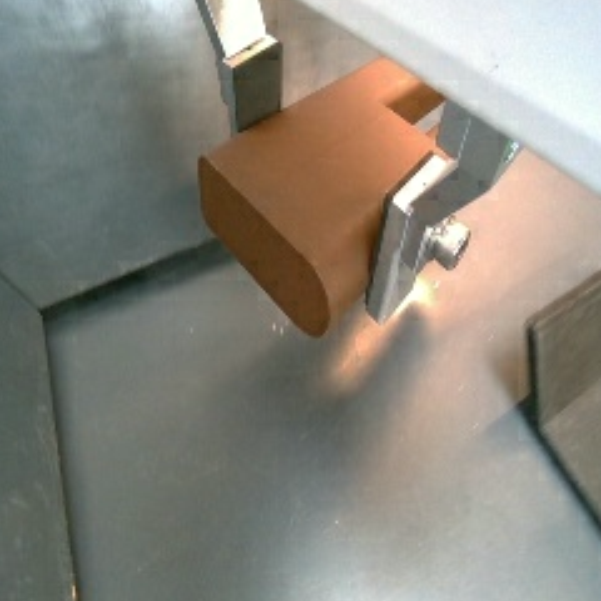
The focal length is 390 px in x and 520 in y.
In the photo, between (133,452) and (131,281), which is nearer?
(133,452)

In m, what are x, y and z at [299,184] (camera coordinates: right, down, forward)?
(-0.001, -0.032, 0.142)

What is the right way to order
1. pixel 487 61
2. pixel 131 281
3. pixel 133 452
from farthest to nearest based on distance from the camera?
pixel 131 281, pixel 133 452, pixel 487 61

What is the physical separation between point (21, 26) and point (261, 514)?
8.11 inches

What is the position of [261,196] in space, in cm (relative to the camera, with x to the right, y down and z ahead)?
(-1.4, -2.7, 13.7)

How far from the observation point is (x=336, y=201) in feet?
0.454

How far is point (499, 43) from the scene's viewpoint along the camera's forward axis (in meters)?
0.063

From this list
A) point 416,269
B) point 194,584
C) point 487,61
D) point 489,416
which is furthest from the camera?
point 489,416

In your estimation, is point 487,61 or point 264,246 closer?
point 487,61

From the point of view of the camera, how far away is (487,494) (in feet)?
0.590

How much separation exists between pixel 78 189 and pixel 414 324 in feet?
0.611

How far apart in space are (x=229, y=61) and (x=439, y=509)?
0.166 m

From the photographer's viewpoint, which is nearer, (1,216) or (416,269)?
(416,269)

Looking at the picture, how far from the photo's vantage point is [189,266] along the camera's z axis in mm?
227

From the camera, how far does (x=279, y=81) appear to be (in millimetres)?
162

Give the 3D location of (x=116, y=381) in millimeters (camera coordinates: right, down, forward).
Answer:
(-91, 30, 190)

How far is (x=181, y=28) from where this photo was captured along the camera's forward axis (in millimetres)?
211

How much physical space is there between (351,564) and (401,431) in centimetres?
5.3

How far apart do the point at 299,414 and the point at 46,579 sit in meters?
0.111

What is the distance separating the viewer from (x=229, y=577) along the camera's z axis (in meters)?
0.156

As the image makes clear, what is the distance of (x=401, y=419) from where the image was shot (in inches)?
7.61

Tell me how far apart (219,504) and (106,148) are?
0.145 meters

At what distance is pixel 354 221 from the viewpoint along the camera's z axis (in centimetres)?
13.4
